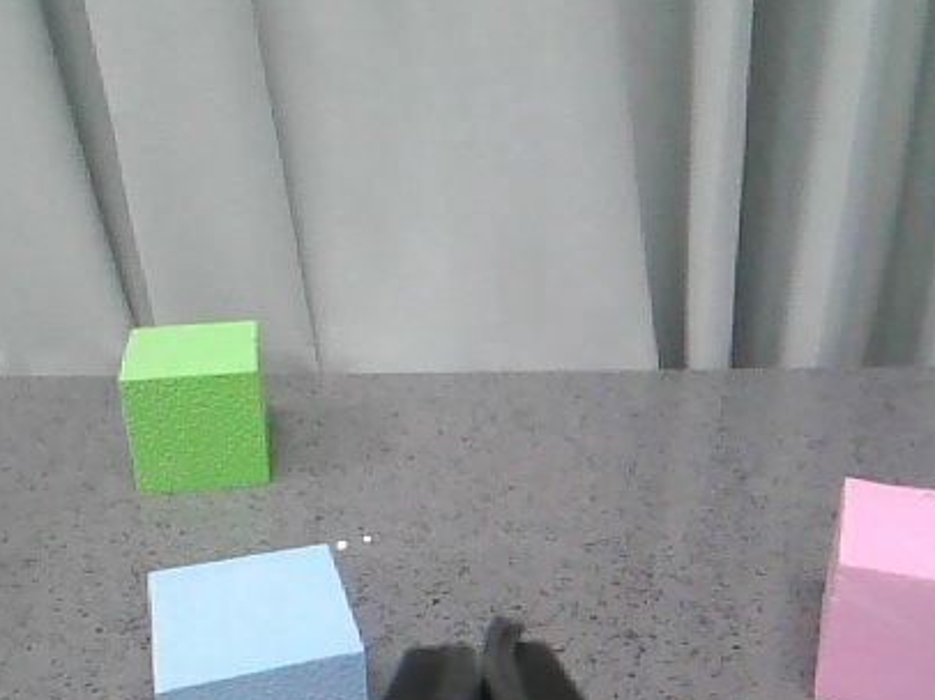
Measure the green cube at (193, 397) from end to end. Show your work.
True size ~ 7.9 cm
Opposite edges: (187, 325), (201, 486)
Apparent size = sqrt((201 - 187)**2 + (486 - 325)**2) = 162 px
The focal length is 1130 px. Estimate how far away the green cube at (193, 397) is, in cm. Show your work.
Distance from the camera = focal length * true size / apparent size = 1130 * 7.9 / 162 = 55.1 cm
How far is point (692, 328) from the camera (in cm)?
65.6
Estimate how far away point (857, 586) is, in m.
0.372
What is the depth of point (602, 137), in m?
0.591
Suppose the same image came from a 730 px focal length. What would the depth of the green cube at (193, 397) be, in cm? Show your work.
Distance from the camera = focal length * true size / apparent size = 730 * 7.9 / 162 = 35.6 cm
